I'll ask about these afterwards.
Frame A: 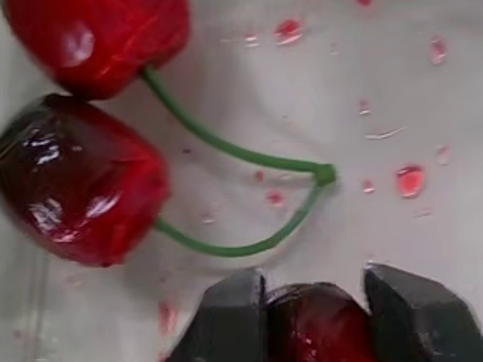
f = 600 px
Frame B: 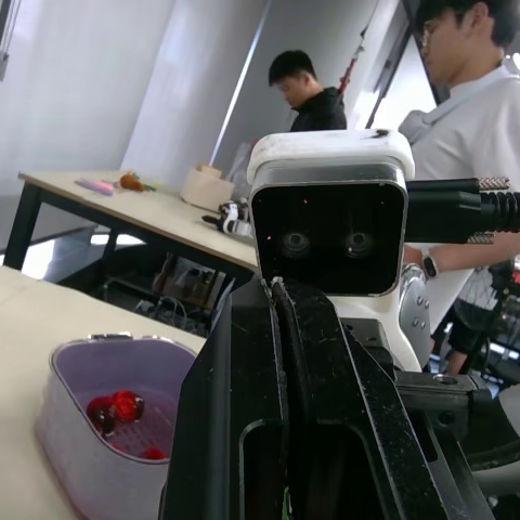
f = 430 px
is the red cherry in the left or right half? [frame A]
Left
